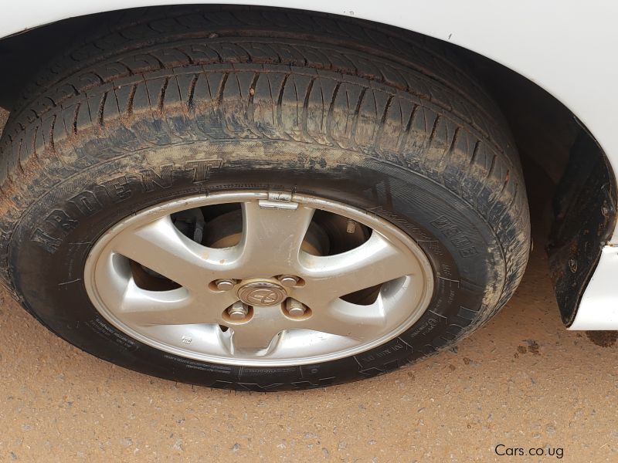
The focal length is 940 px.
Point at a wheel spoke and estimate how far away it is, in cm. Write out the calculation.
Position in the image: (158, 301)
Edges: (98, 285), (220, 315)
Size in pixels = sqrt((220 - 98)^2 + (315 - 285)^2) = 126 px
Physical size ≈ 14.5 cm
Distance from the camera = focal length * physical size / size in pixels = 940 * 14.5 / 126 = 108.2 cm
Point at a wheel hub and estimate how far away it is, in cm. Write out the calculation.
Position in the image: (273, 305)
Edges: (84, 274), (430, 283)
Size in pixels = sqrt((430 - 84)^2 + (283 - 274)^2) = 346 px
Physical size ≈ 39.5 cm
Distance from the camera = focal length * physical size / size in pixels = 940 * 39.5 / 346 = 107.3 cm
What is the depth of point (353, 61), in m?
0.939
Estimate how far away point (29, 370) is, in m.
1.235
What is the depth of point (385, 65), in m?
0.947
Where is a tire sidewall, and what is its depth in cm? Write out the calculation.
Position in the image: (272, 170)
Edges: (13, 244), (500, 255)
Size in pixels = sqrt((500 - 13)^2 + (255 - 244)^2) = 487 px
Physical size ≈ 50.9 cm
Distance from the camera = focal length * physical size / size in pixels = 940 * 50.9 / 487 = 98.2 cm
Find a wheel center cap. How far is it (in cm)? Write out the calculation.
Position in the image: (262, 294)
Edges: (238, 293), (286, 294)
Size in pixels = sqrt((286 - 238)^2 + (294 - 293)^2) = 48 px
Physical size ≈ 5.5 cm
Distance from the camera = focal length * physical size / size in pixels = 940 * 5.5 / 48 = 107.7 cm
